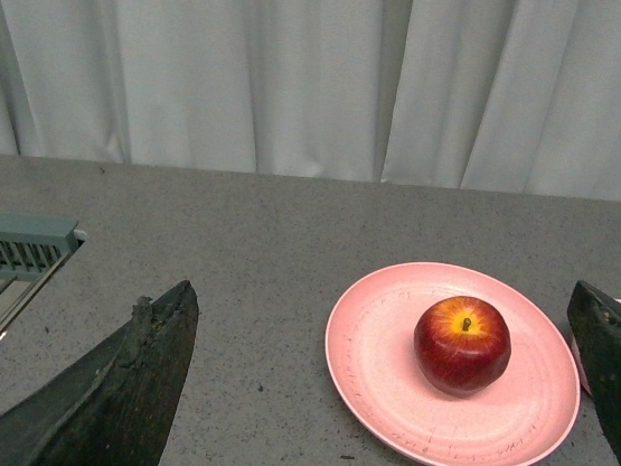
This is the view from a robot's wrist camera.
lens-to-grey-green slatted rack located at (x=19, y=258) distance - 0.60 meters
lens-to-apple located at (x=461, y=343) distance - 0.36 meters
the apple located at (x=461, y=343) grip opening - 0.08 meters
